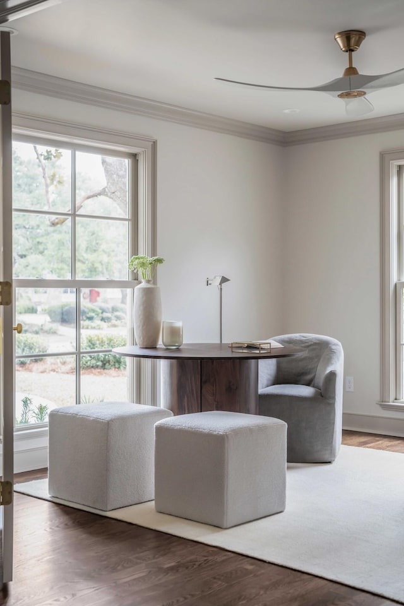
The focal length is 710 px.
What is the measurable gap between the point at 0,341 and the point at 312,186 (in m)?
4.02

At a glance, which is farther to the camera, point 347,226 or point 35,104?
point 347,226

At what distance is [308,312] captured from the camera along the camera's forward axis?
6109mm

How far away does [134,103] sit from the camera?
4953 millimetres

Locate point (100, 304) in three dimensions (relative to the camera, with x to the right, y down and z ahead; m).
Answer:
(-0.70, 0.01, 4.86)

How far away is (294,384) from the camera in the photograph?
4895 mm

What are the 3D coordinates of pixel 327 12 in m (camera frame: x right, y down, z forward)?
(0.61, -1.40, 3.42)

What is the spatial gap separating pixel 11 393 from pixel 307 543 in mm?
1385

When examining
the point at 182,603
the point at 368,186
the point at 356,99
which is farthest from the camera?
the point at 368,186

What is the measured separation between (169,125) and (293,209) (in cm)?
151

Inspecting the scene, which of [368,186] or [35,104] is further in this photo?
[368,186]

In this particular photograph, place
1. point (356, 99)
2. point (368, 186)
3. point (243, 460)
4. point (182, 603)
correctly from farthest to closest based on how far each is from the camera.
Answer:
point (368, 186), point (356, 99), point (243, 460), point (182, 603)

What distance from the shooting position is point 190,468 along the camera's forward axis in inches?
129

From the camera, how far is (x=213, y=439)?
321 cm

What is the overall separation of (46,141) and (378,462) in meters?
2.94

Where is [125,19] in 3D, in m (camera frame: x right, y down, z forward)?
(-0.38, -1.41, 3.54)

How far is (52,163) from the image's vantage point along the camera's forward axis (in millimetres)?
4602

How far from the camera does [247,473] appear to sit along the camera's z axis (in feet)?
10.7

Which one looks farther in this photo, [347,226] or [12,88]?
[347,226]

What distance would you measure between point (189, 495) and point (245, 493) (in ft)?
0.86

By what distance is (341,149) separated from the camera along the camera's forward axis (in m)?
5.88

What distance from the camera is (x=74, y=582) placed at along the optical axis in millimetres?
2561

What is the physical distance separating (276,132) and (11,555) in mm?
4432
